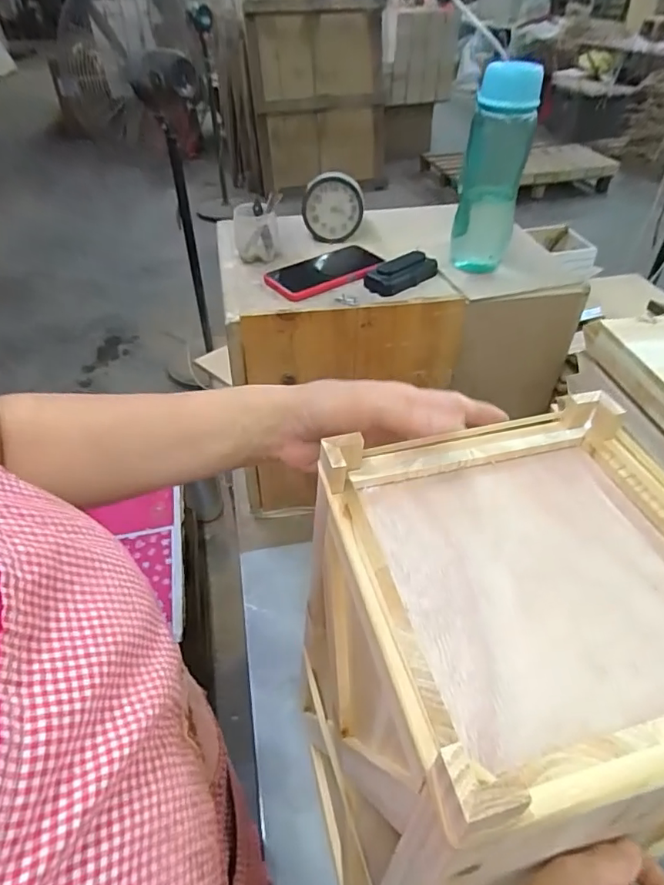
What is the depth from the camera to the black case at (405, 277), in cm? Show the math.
Opposite edges: (366, 289), (434, 258)
Actual size across the line of sight ≈ 10.1 cm
Size in the image = √((434 - 366)² + (289 - 258)²) = 75 px
Focal length ≈ 520 px
Depth = focal length · actual size / size in the image = 520 · 10.1 / 75 = 70.0 cm
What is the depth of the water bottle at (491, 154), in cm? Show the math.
Opposite edges: (516, 60), (472, 274)
Actual size across the line of sight ≈ 28.8 cm
Size in the image = √((516 - 472)² + (274 - 60)²) = 218 px
Depth = focal length · actual size / size in the image = 520 · 28.8 / 218 = 68.7 cm
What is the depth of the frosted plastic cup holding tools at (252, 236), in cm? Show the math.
Opposite edges: (255, 201), (255, 263)
Actual size across the line of sight ≈ 9.0 cm
Size in the image = 263 - 201 = 62 px
Depth = focal length · actual size / size in the image = 520 · 9.0 / 62 = 75.5 cm
